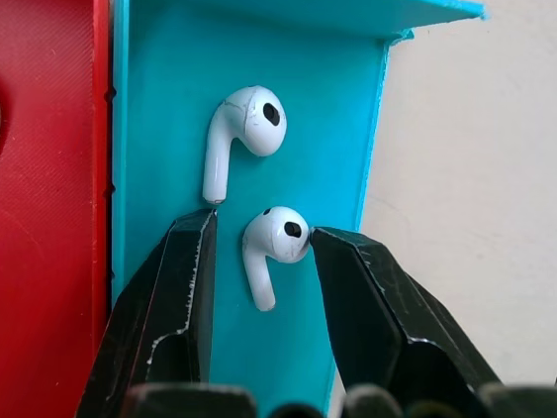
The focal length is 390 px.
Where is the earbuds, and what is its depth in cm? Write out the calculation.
Position in the image: (274, 245)
Opposite edges: (249, 285), (294, 210)
Span in the image = sqrt((294 - 249)**2 + (285 - 210)**2) = 87 px
True span ~ 2.5 cm
Depth = focal length * true span / span in the image = 390 * 2.5 / 87 = 11.2 cm
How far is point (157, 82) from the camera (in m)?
0.092
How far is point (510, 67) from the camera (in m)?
0.128
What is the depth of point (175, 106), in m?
0.095
